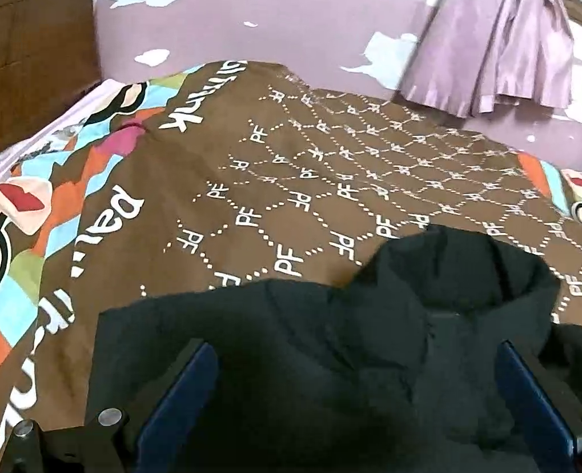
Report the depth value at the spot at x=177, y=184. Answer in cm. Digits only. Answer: 43.9
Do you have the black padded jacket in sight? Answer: yes
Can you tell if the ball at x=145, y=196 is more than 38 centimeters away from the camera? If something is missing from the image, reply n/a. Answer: n/a
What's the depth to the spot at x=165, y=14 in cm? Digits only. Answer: 77.9
